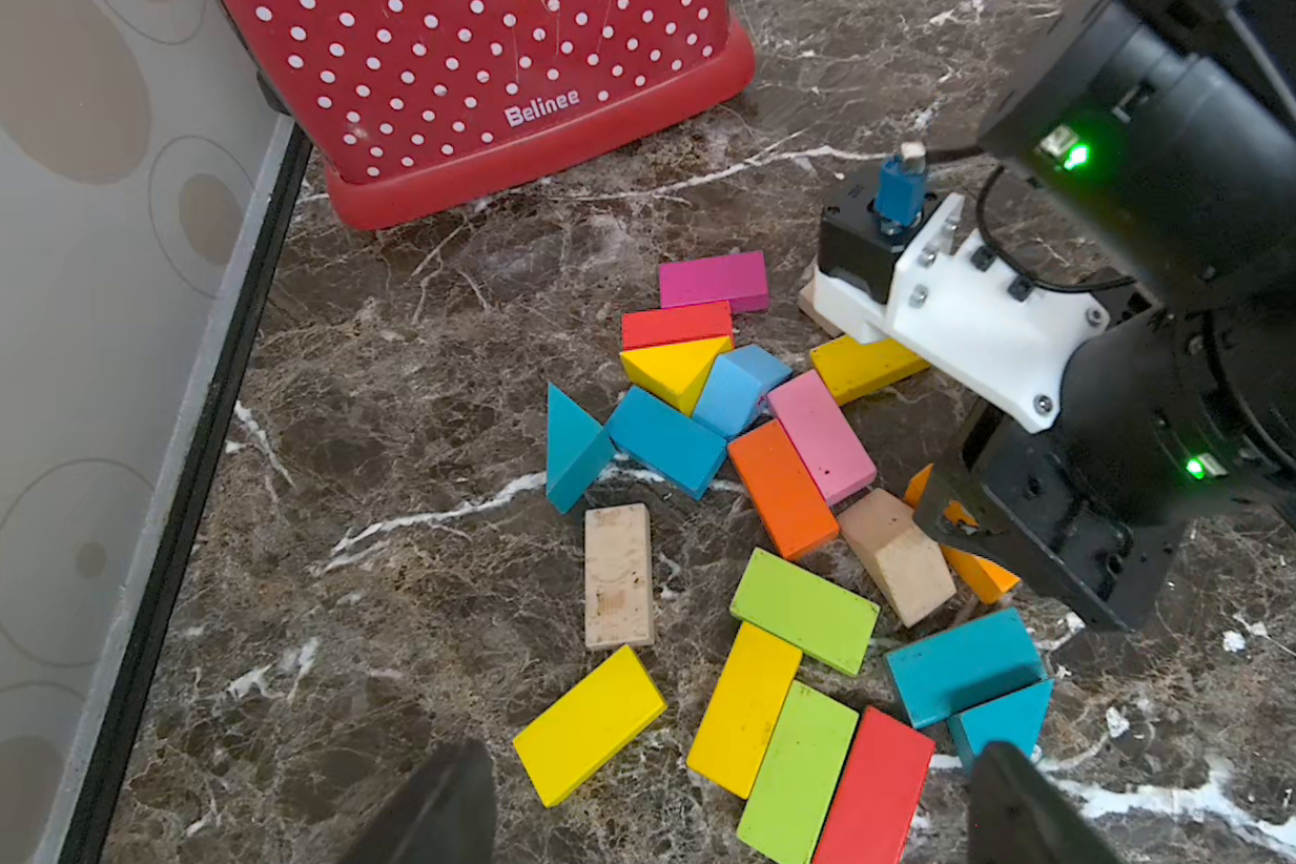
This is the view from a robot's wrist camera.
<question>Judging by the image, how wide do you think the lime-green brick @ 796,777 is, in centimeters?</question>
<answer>3.0 centimeters</answer>
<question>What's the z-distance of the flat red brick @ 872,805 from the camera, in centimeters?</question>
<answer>27.6 centimeters</answer>
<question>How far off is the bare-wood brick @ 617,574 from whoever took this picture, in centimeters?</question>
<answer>32.6 centimeters</answer>
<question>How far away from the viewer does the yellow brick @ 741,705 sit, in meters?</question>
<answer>0.297 meters</answer>
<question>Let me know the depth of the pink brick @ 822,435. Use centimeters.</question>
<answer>34.6 centimeters</answer>
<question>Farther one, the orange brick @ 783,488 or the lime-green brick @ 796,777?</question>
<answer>the orange brick</answer>
